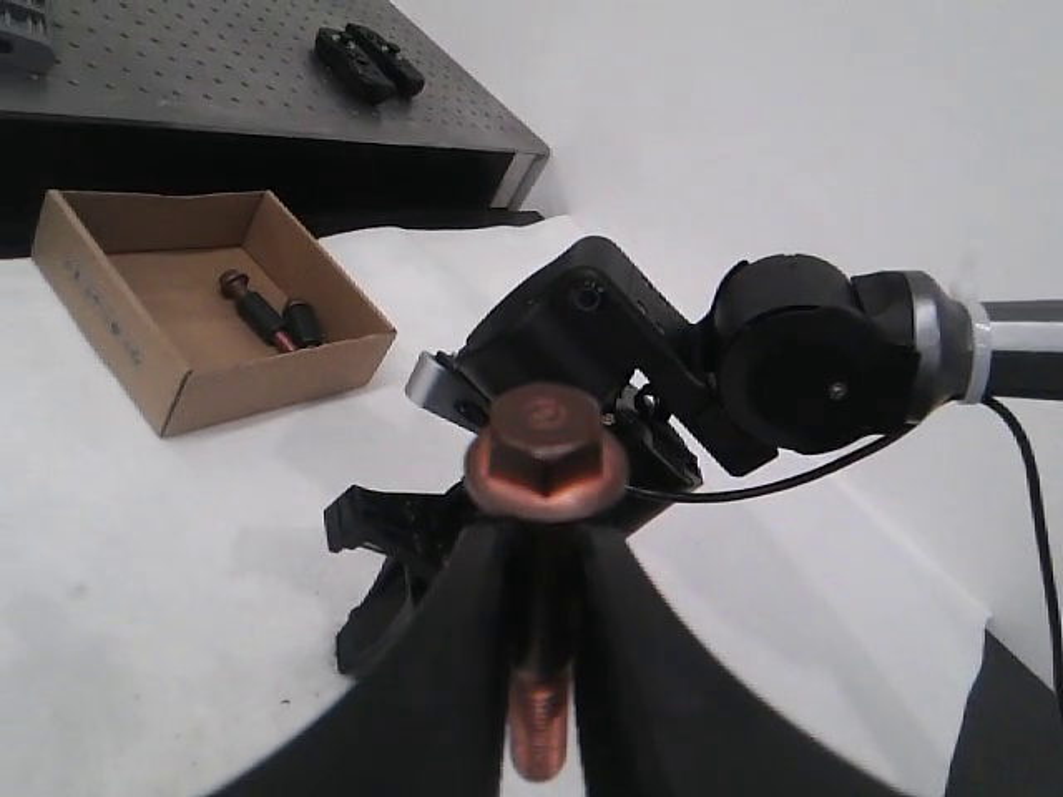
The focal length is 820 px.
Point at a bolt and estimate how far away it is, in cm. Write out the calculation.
Position in the image: (547, 474)
Endpoints: (470, 444), (628, 461)
Size in pixels = sqrt((628 - 470)^2 + (461 - 444)^2) = 159 px
Physical size ≈ 1.9 cm
Distance = focal length * physical size / size in pixels = 820 * 1.9 / 159 = 9.8 cm
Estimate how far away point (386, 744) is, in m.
0.066
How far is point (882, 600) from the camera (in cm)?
69.1
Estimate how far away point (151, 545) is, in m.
0.388
